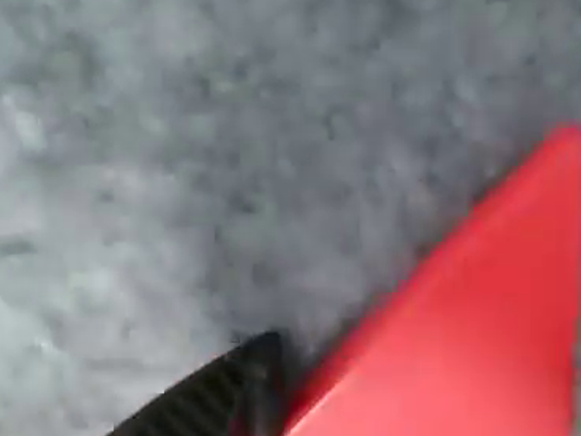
[INFO] the surface at (122, 215) distance from lens: 11.4 centimetres
[INFO] viewer distance to the surface at (10, 229): 11.8 centimetres
[INFO] the red triangle at pixel (490, 321) z distance from camera: 10.7 centimetres
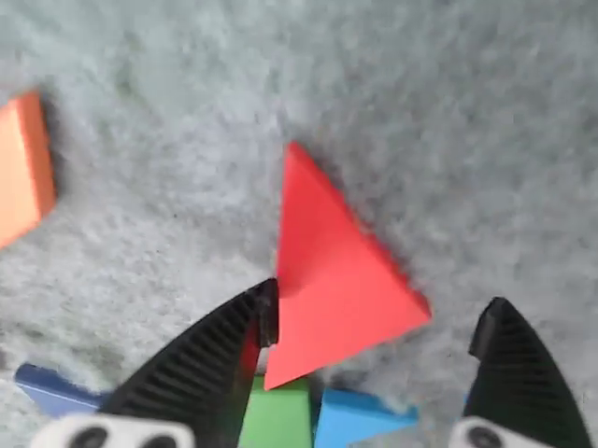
[INFO] the surface at (448, 291) distance from lens: 13.2 centimetres
[INFO] viewer distance to the red triangle at pixel (341, 281): 11.9 centimetres
[INFO] the surface at (89, 157) z distance from camera: 11.5 centimetres
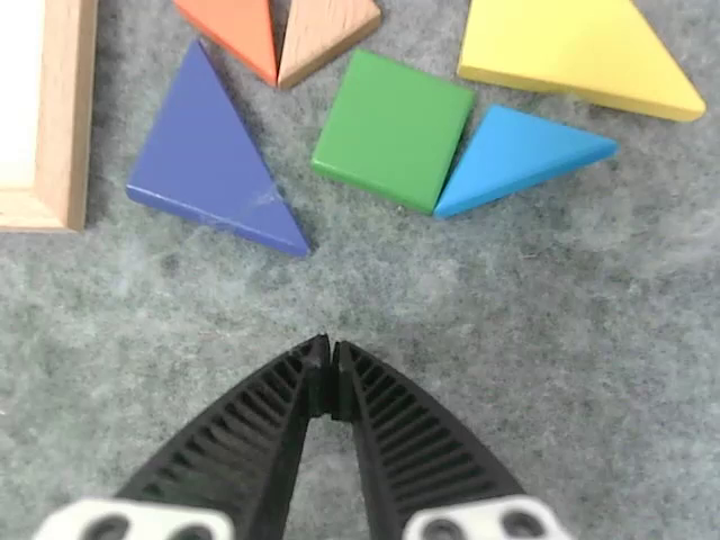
[INFO] the tray at pixel (56, 135) distance from lens: 13.0 centimetres
[INFO] viewer distance to the purple-blue triangle at pixel (214, 163): 13.0 centimetres
[INFO] the surface at (473, 325) z distance from camera: 13.3 centimetres
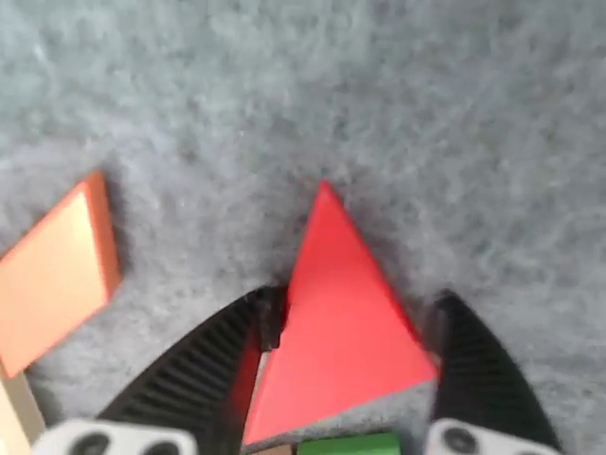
[INFO] the surface at (334, 389) distance from lens: 12.8 centimetres
[INFO] viewer distance to the surface at (562, 390): 13.6 centimetres
[INFO] the red triangle at pixel (341, 332) z distance from camera: 11.8 centimetres
